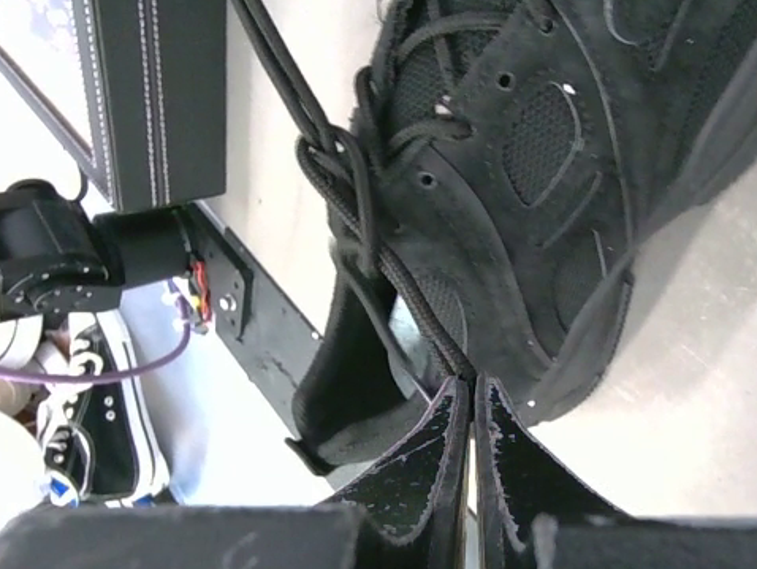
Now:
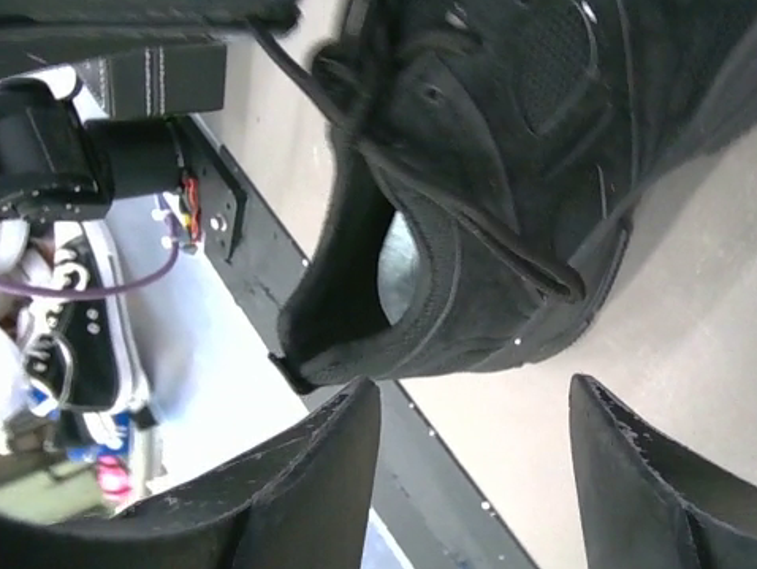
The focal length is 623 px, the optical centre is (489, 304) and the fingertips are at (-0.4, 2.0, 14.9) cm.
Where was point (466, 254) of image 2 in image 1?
[472, 326]
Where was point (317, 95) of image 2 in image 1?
[317, 179]
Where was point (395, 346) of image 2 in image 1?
[410, 421]
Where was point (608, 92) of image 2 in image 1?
[596, 161]
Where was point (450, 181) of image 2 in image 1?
[450, 259]
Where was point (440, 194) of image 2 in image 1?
[442, 272]
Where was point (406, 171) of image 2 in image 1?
[407, 253]
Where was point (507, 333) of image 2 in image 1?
[520, 397]
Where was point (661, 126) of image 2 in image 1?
[650, 185]
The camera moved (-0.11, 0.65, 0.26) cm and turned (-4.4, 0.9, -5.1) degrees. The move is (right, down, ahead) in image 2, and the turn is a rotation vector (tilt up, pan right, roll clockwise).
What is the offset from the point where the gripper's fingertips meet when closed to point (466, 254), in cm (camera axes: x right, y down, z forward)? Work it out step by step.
Match in image 1: (472, 326)
Lens distortion: small
With the camera's turn undone = (472, 326) rotated by (4.4, -0.9, 5.1) degrees = (462, 276)
Parallax in y = 276 - 254 = 22 px
Pixels from centre = 276 - 304 = -28 px
Depth = (focal length × move down - pixels from centre × move ahead) / parallax = (623 × 0.65 - (-28) × 0.26) / 22 = (404.95 - (-7.28)) / 22 = 412.23 / 22 = 18.7 cm
Right of the camera = (x - centre x) × depth / focal length = (466 - 489) × 18.7 / 623 = -0.7 cm
Down from the camera = (y - centre y) × depth / focal length = (254 - 304) × 18.7 / 623 = -1.5 cm
From the fingertips = (right, down, depth) - fingertips = (-0.7, -1.5, 18.7) - (-0.4, 2.0, 14.9) = (-0.3, -3.5, 3.8) cm
Is that point where the fingertips would close? no
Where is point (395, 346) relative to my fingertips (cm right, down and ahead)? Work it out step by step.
Match in image 1: (410, 421)
Lens distortion: small
With the camera's turn undone = (410, 421) rotated by (4.4, -0.9, 5.1) degrees = (393, 365)
Parallax in y = 365 - 346 = 19 px
Pixels from centre = 365 - 304 = 61 px
Depth = (focal length × move down - pixels from centre × move ahead) / parallax = (623 × 0.65 - 61 × 0.26) / 19 = (404.95 - 15.86) / 19 = 389.09 / 19 = 20.5 cm
Right of the camera = (x - centre x) × depth / focal length = (395 - 489) × 20.5 / 623 = -3.1 cm
Down from the camera = (y - centre y) × depth / focal length = (346 - 304) × 20.5 / 623 = 1.4 cm
From the fingertips = (right, down, depth) - fingertips = (-3.1, 1.4, 20.5) - (-0.4, 2.0, 14.9) = (-2.7, -0.6, 5.6) cm
Is that point where the fingertips would close? no
